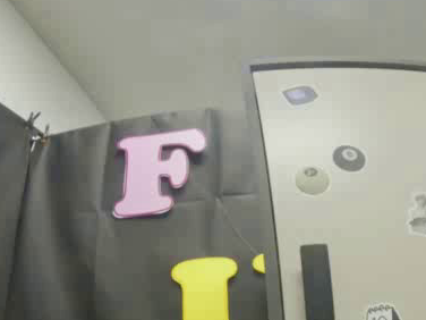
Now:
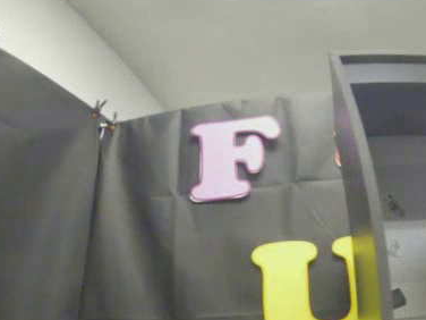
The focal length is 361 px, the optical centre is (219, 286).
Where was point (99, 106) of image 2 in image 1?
[32, 118]
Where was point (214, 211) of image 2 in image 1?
[137, 227]
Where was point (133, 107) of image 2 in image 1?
[68, 119]
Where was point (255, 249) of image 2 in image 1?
[175, 265]
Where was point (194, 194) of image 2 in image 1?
[117, 210]
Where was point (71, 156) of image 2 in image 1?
[0, 171]
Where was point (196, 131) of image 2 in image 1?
[123, 144]
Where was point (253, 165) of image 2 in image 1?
[176, 179]
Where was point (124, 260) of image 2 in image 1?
[46, 277]
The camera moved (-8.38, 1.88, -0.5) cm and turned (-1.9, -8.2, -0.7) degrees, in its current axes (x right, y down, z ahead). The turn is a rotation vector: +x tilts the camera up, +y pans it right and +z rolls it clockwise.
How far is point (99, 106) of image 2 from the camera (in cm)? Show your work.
In image 1: (32, 118)
Lens distortion: too large to triangulate
Depth by eye ≈ 131.9 cm
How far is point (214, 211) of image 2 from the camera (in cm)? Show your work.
In image 1: (137, 227)
Lens distortion: too large to triangulate
Depth by eye ≈ 107.8 cm
